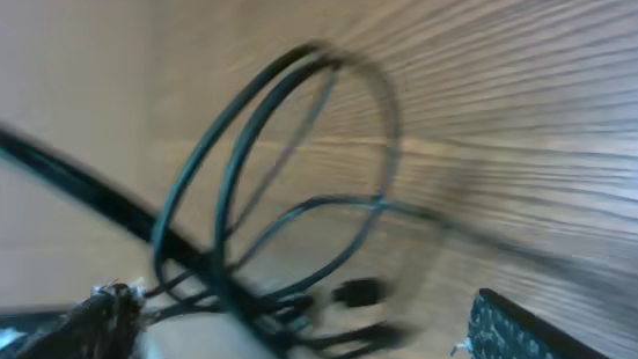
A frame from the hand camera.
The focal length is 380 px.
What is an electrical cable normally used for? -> It is normally used to carry power or signals between devices.
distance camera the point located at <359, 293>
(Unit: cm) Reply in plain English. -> Approximately 34.0 cm.
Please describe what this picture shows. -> The picture is a blurry close-up of dark looped cables above a brown surface with a wood-grain appearance, with dark gripper tips visible at the lower edge.
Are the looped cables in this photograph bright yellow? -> No, they are dark, close to black.
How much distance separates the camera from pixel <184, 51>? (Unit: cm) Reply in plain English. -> That's 70.1 cm.
